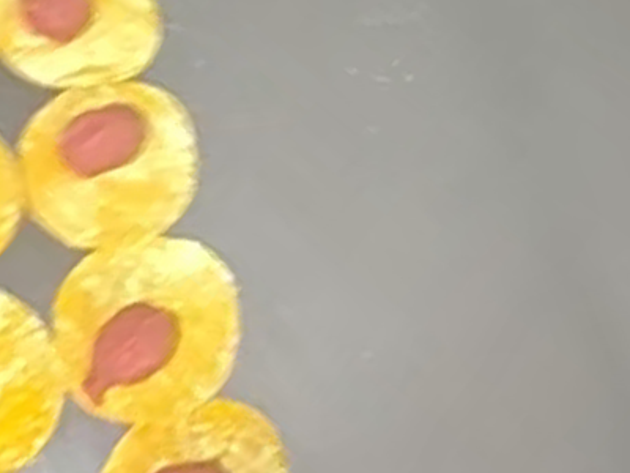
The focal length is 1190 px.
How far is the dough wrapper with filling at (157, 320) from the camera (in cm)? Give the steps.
Opposite edges: (52, 329), (241, 329)
True size ≈ 8.6 cm
Size in pixels = 241 − 52 = 189 px
Distance = focal length × true size ÷ size in pixels = 1190 × 8.6 ÷ 189 = 54.1 cm
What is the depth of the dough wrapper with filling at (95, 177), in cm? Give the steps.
Opposite edges: (19, 167), (198, 167)
True size ≈ 8.5 cm
Size in pixels = 198 − 19 = 179 px
Distance = focal length × true size ÷ size in pixels = 1190 × 8.5 ÷ 179 = 56.5 cm
